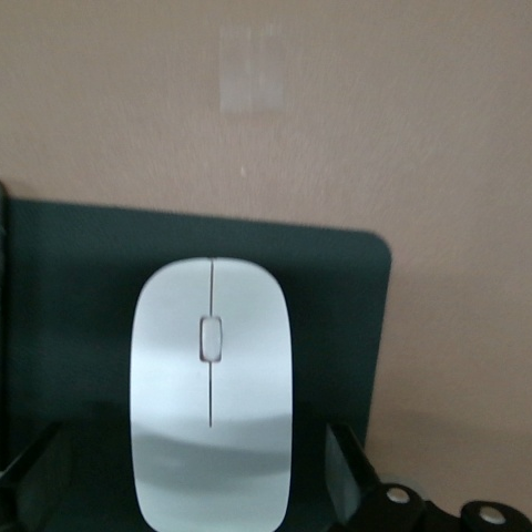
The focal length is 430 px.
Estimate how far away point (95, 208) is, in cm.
16.3
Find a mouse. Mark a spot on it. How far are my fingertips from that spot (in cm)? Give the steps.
Where the fingertips would meet: at (200, 433), depth ≈ 16.4 cm
Mouse: at (210, 343), depth ≈ 15.5 cm
Forward = object depth - fingertip depth = 15.5 - 16.4 = -0.9 cm
Right of the fingertips ≈ 0.4 cm
Down from the fingertips ≈ -3.6 cm
Total distance = √(forward² + right² + down²) = √((-0.9)² + 0.4² + (-3.6)²) = 3.7 cm
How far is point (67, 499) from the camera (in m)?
0.176
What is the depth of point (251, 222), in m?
0.162
